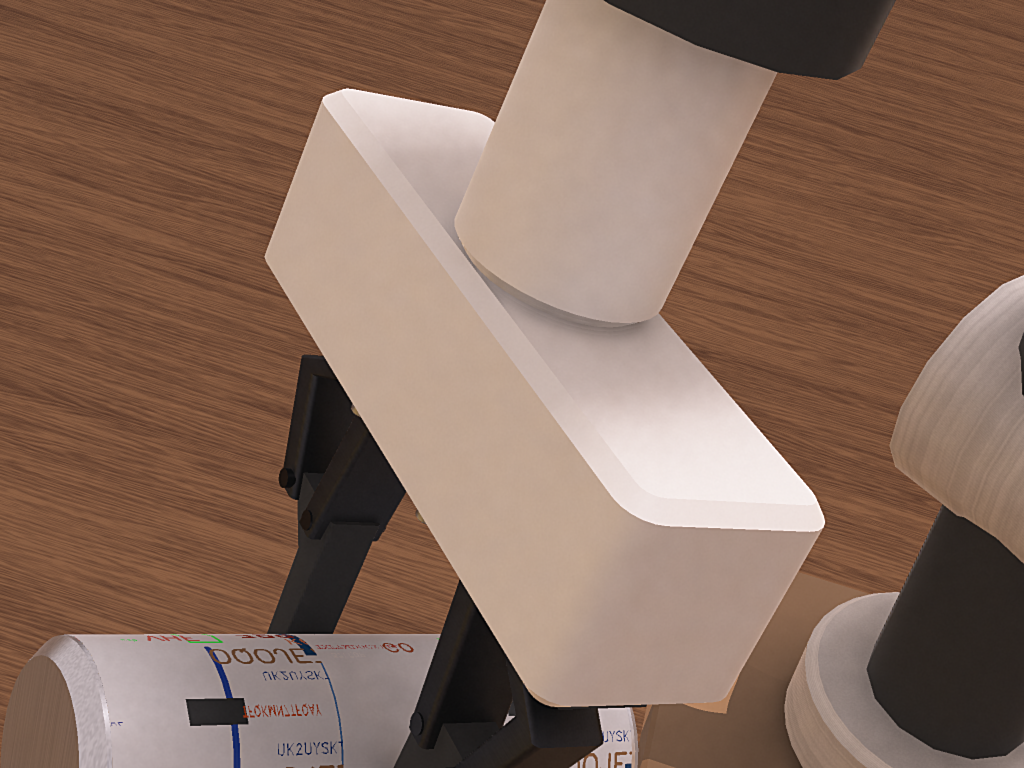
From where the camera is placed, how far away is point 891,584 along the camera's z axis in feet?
5.757

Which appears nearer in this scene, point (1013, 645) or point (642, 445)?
point (642, 445)

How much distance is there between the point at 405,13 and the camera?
2442 millimetres

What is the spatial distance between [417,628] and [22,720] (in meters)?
1.210

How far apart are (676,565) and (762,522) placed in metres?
0.017

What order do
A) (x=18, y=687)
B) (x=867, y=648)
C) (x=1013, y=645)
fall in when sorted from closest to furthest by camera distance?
(x=18, y=687) < (x=1013, y=645) < (x=867, y=648)

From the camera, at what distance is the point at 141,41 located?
7.354 ft

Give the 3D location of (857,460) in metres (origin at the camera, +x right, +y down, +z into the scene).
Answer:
(0.354, 0.078, 1.894)

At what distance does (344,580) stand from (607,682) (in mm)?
118

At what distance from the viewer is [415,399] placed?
34.5 centimetres

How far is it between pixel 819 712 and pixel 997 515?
12.1 cm

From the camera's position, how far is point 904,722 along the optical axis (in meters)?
0.701

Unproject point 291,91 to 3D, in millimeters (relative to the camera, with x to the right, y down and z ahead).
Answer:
(-266, -352, 2225)

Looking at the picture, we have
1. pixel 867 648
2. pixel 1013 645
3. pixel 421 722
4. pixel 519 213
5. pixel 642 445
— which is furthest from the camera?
pixel 867 648

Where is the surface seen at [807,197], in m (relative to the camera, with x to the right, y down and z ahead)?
(0.367, -0.231, 2.290)

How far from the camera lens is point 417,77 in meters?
2.316

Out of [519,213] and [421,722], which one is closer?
[519,213]

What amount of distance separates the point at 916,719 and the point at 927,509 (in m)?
1.189

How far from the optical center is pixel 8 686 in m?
1.438

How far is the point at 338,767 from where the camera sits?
0.376 m

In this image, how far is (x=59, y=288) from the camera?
1.836 m

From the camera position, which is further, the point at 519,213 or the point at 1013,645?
the point at 1013,645

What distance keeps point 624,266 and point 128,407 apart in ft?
4.740
